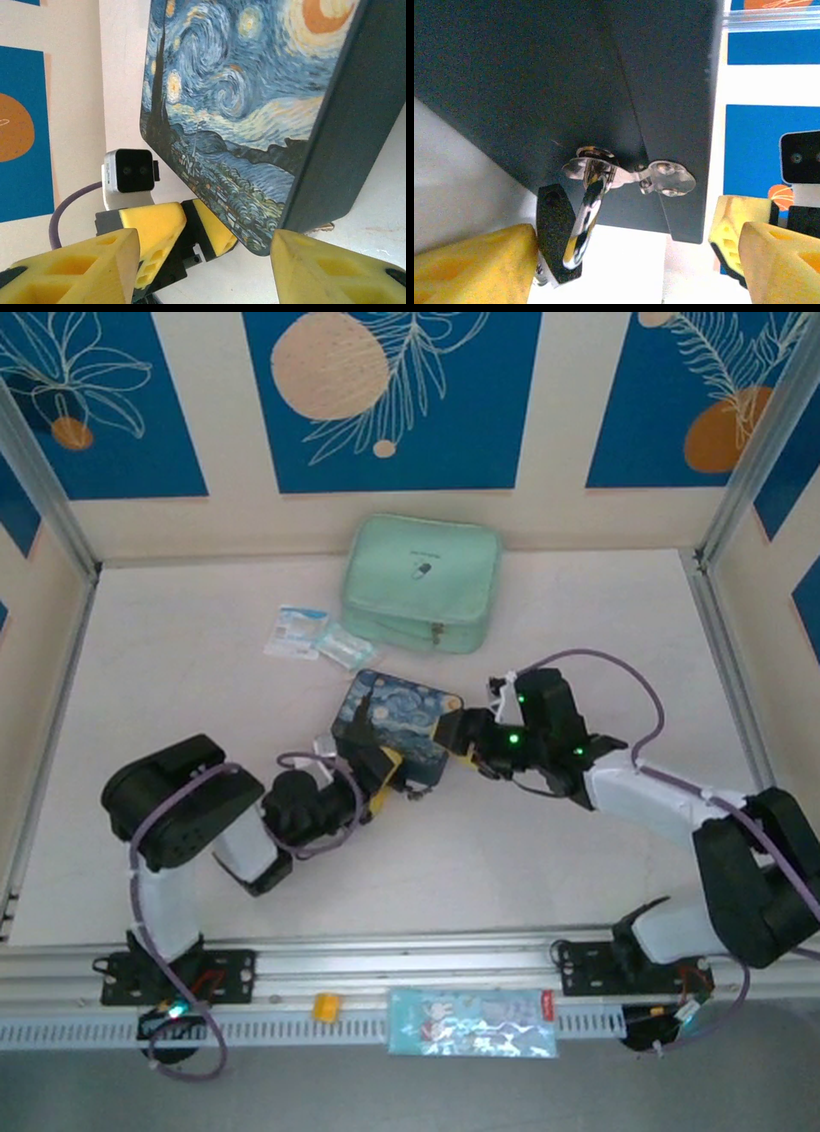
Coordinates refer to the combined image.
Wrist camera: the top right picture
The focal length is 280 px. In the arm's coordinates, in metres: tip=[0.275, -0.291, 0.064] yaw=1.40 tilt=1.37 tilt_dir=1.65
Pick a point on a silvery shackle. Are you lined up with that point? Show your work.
Silvery shackle: pixel (586, 213)
Going straight down, the gripper lands at: (567, 229)
Gap right in the image ≈ -0.007 m (measured parallel to the ground, though from here the point appears right of the landing spot)
Gap up in the image ≈ 0.011 m
Image right, in the arm's axes = (cos(yaw), sin(yaw)) = (cos(1.40), sin(1.40)) = (0.170, 0.985)
Image up, in the arm's axes = (-sin(yaw), cos(yaw)) = (-0.985, 0.170)
Move = gap right × image right + gap up × image up = -0.007 × (0.170, 0.985) + 0.011 × (-0.985, 0.170) = (-0.012, -0.005) m
Goal = tip + move = (0.275, -0.291) + (-0.012, -0.005) = (0.263, -0.296) m
Length of the move = √((-0.012)² + (-0.005)²) = 0.013 m
Lined up (within 0.02 m)? 0.013 < 0.02, so yes
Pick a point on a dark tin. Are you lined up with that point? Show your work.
Dark tin: pixel (547, 64)
Going straight down, the gripper lands at: (567, 229)
Gap right in the image ≈ -0.025 m
Gap up in the image ≈ 0.057 m
Image right, in the arm's axes = (cos(yaw), sin(yaw)) = (cos(1.40), sin(1.40)) = (0.170, 0.985)
Image up, in the arm's axes = (-sin(yaw), cos(yaw)) = (-0.985, 0.170)
Move = gap right × image right + gap up × image up = -0.025 × (0.170, 0.985) + 0.057 × (-0.985, 0.170) = (-0.060, -0.015) m
Goal = tip + move = (0.275, -0.291) + (-0.060, -0.015) = (0.215, -0.306) m
Length of the move = √((-0.060)² + (-0.015)²) = 0.062 m
Lined up (within 0.02 m)? 0.062 ≥ 0.02, so no
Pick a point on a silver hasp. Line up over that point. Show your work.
Silver hasp: pixel (649, 176)
Going straight down, the gripper lands at: (567, 229)
Gap right in the image ≈ 0.008 m
Gap up in the image ≈ 0.020 m
Image right, in the arm's axes = (cos(yaw), sin(yaw)) = (cos(1.40), sin(1.40)) = (0.170, 0.985)
Image up, in the arm's axes = (-sin(yaw), cos(yaw)) = (-0.985, 0.170)
Move = gap right × image right + gap up × image up = 0.008 × (0.170, 0.985) + 0.020 × (-0.985, 0.170) = (-0.018, 0.011) m
Goal = tip + move = (0.275, -0.291) + (-0.018, 0.011) = (0.257, -0.280) m
Length of the move = √((-0.018)² + 0.011²) = 0.021 m
Lined up already (within 0.02 m)? 0.021 ≥ 0.02, so no
